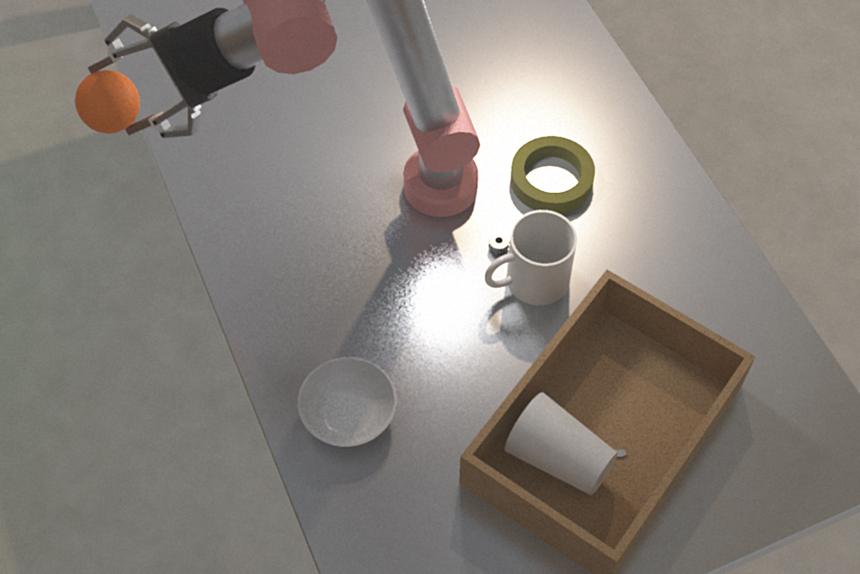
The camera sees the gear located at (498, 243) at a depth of 1.56m.
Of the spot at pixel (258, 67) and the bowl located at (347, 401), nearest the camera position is the bowl located at (347, 401).
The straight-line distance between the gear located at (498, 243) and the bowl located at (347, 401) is 0.29m.
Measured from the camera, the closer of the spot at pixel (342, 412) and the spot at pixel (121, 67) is the spot at pixel (342, 412).
